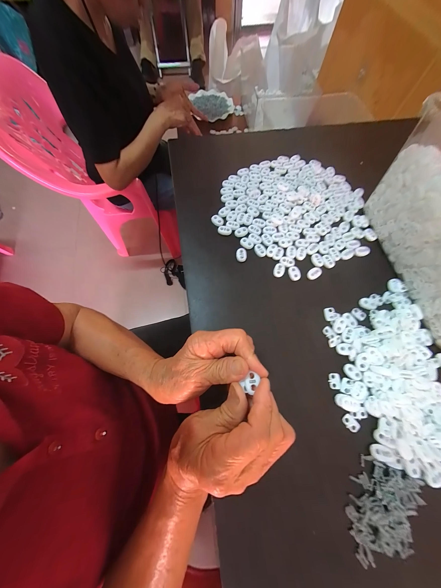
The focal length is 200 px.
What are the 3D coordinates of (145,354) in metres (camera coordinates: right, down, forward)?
(-0.089, 0.073, 0.235)

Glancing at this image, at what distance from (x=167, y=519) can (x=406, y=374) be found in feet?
0.97

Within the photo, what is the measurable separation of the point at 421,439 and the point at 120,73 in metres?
1.07

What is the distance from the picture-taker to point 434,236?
241mm

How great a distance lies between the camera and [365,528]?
0.659 feet

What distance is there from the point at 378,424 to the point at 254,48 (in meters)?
1.47

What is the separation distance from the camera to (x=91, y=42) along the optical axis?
20.15 inches

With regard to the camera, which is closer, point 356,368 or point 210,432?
point 210,432

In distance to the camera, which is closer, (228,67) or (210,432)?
(210,432)

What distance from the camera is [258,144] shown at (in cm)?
43.2

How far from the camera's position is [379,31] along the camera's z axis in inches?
28.16

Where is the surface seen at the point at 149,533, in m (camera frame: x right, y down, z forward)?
(-0.063, 0.215, 0.176)

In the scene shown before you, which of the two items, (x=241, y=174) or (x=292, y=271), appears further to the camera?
(x=241, y=174)

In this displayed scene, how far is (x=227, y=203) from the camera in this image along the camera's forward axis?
34.2 cm

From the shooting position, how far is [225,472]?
13.9cm

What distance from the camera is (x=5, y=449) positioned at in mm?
156

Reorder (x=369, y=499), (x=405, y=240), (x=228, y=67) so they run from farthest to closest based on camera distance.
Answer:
1. (x=228, y=67)
2. (x=405, y=240)
3. (x=369, y=499)

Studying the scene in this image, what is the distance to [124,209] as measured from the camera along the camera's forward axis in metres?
0.89

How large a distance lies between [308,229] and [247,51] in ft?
3.87

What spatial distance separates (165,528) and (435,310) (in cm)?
38.9

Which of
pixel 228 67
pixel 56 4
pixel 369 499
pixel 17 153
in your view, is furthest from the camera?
pixel 228 67

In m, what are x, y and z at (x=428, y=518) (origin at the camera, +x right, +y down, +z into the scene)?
(0.218, 0.235, 0.206)

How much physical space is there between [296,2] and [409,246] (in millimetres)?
1728
